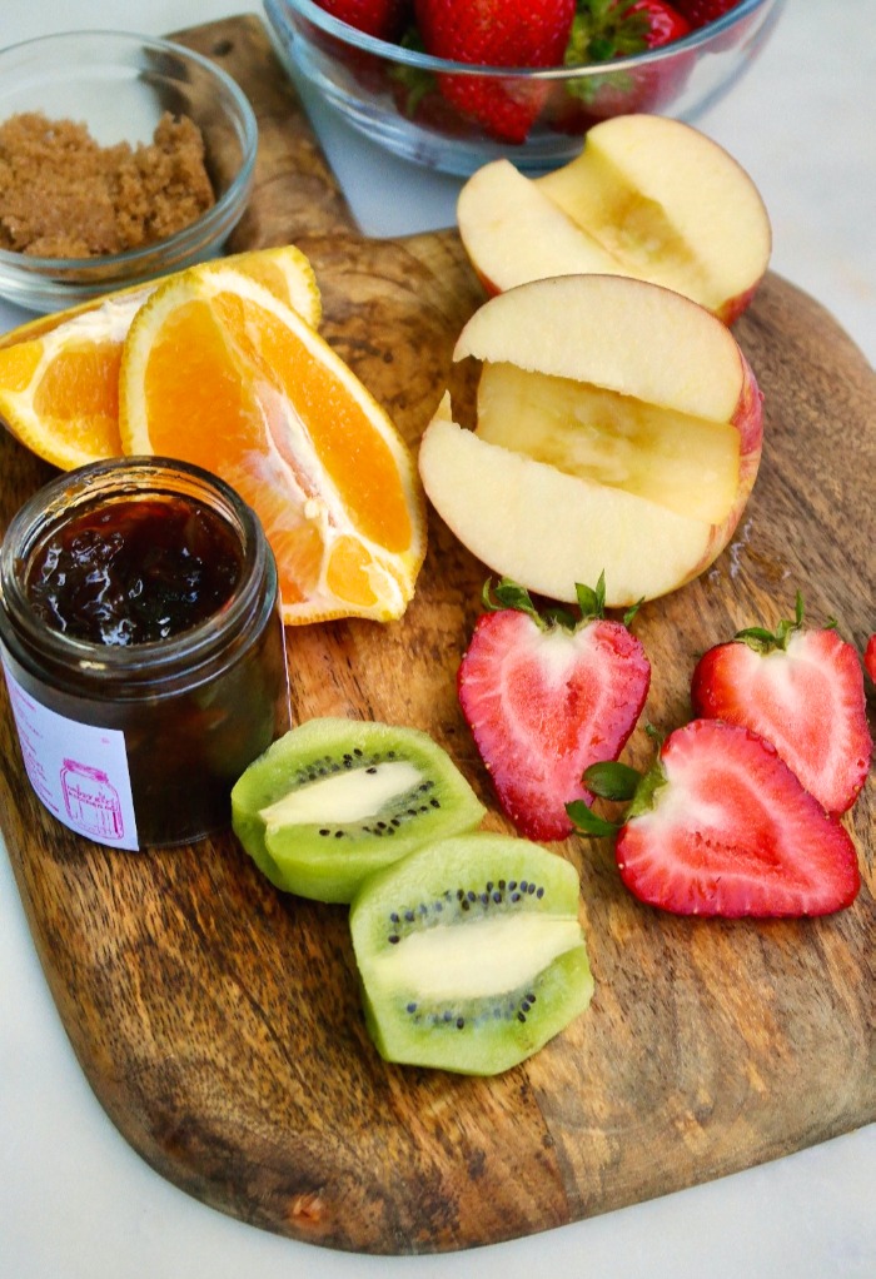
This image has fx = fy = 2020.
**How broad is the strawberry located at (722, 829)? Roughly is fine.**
Approximately 37 mm.

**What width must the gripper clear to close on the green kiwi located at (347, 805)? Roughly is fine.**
Best guess: 46 mm.

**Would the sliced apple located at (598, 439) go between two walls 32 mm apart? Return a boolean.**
false

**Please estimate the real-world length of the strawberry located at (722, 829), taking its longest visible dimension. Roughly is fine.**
It measures roughly 57 mm.

